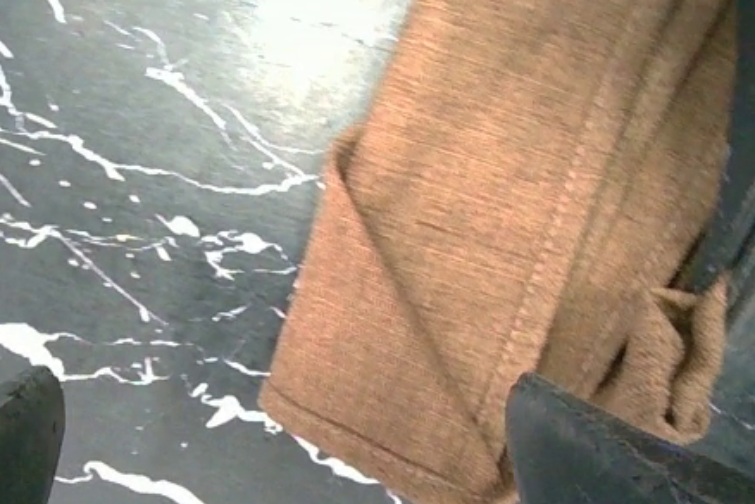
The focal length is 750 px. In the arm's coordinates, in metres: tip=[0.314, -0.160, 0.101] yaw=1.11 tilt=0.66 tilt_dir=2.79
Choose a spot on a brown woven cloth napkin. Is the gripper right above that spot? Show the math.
Brown woven cloth napkin: pixel (523, 173)
Spot straight below the gripper: (305, 305)
Gap right in the picture ≈ 0.060 m
Gap up in the picture ≈ 0.037 m
Picture right, in the arm's axes = (cos(yaw), sin(yaw)) = (cos(1.11), sin(1.11)) = (0.445, 0.896)
Picture up, in the arm's axes = (-sin(yaw), cos(yaw)) = (-0.896, 0.445)
Move = gap right * picture right + gap up * picture up = 0.060 * (0.445, 0.896) + 0.037 * (-0.896, 0.445) = (-0.006, 0.070) m
Goal = tip + move = (0.314, -0.160) + (-0.006, 0.070) = (0.308, -0.090) m
Length of the move = sqrt((-0.006)^2 + 0.070^2) = 0.070 m
Lined up (within 0.02 m)? 0.070 >= 0.02, so no
